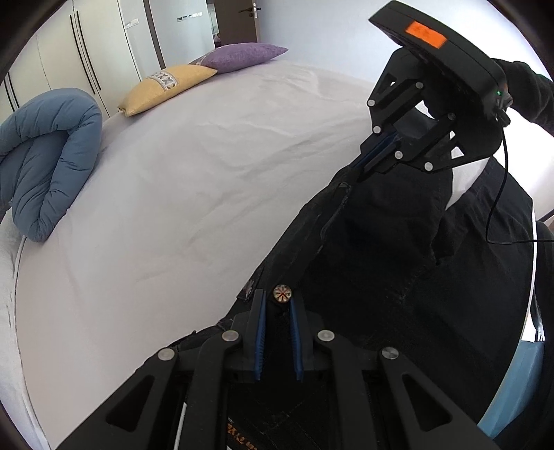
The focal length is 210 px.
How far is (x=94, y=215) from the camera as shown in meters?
0.319

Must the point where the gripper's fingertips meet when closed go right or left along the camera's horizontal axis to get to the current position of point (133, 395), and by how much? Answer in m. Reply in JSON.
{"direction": "left", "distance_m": 0.045}

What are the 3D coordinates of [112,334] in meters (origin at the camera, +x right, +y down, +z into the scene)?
(-0.212, 0.125, 0.196)

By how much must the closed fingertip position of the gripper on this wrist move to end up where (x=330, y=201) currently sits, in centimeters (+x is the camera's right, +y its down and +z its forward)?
(3.7, -5.9, 0.5)

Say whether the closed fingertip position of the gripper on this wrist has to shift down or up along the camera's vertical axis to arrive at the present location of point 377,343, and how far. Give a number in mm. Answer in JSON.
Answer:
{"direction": "down", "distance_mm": 56}

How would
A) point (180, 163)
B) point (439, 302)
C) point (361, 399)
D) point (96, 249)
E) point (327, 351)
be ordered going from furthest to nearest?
point (180, 163) → point (96, 249) → point (439, 302) → point (327, 351) → point (361, 399)

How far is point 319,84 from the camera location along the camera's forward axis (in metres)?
0.535

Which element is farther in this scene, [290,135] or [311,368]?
[290,135]

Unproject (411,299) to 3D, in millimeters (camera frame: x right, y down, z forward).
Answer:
(134, 60, 173)

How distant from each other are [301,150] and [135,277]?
1.053ft

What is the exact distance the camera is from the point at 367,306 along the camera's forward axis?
0.175m

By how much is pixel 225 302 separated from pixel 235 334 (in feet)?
0.480

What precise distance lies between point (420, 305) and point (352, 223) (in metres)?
0.119

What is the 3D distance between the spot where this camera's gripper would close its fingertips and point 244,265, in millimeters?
110

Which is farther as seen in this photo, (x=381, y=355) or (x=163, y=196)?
(x=163, y=196)

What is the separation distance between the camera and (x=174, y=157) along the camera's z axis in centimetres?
36.8

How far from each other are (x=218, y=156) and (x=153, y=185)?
0.428 ft

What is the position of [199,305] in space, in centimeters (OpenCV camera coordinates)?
(-8.1, 7.3, 21.3)

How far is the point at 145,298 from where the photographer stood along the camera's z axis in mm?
221

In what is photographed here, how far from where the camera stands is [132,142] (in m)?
0.464

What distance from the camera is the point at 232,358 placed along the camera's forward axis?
67 millimetres

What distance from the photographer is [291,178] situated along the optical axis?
0.299 metres

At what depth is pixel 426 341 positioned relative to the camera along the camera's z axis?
0.147 meters

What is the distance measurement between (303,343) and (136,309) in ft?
0.776

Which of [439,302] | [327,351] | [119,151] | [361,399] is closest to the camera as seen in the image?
[361,399]

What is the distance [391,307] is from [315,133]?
0.326 m

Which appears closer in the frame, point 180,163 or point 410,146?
point 410,146
